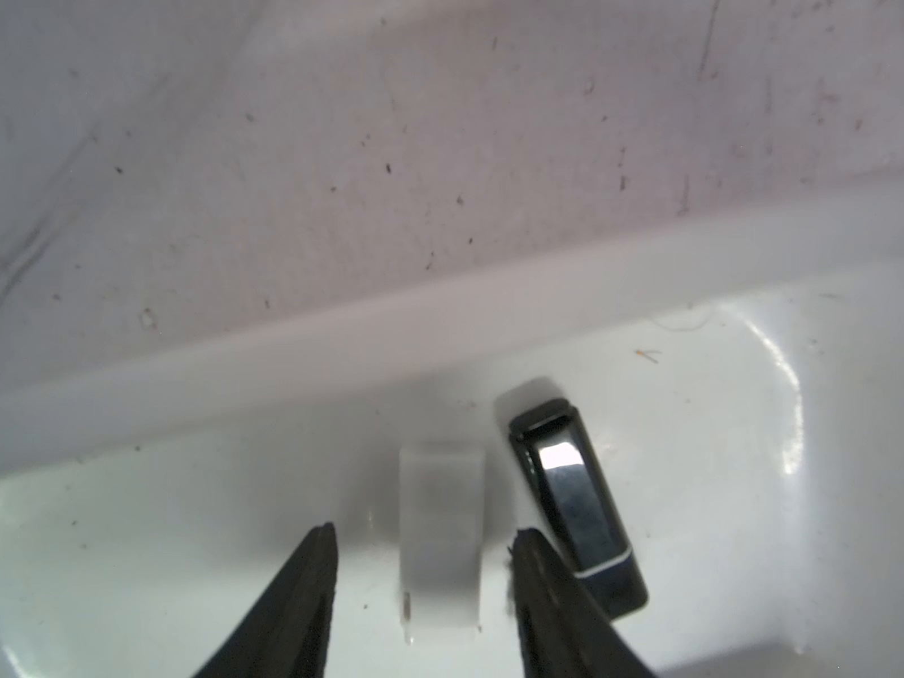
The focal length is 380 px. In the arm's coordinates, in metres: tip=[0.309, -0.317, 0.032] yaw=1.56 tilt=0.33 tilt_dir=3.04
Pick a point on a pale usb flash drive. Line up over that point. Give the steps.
Pale usb flash drive: at (441, 523)
Spot straight below the gripper: (432, 545)
Error right in the image ~ 0.002 m
Error up in the image ~ 0.006 m
Image right, in the arm's axes = (cos(yaw), sin(yaw)) = (cos(1.56), sin(1.56)) = (0.011, 1.000)
Image up, in the arm's axes = (-sin(yaw), cos(yaw)) = (-1.000, 0.011)
Move = error right * image right + error up * image up = 0.002 * (0.011, 1.000) + 0.006 * (-1.000, 0.011) = (-0.006, 0.002) m
New position = tip + move = (0.309, -0.317) + (-0.006, 0.002) = (0.303, -0.315) m
Length of the move = sqrt((-0.006)**2 + 0.002**2) = 0.006 m
Lined up already (within 0.02 m)? 0.006 < 0.02, so yes
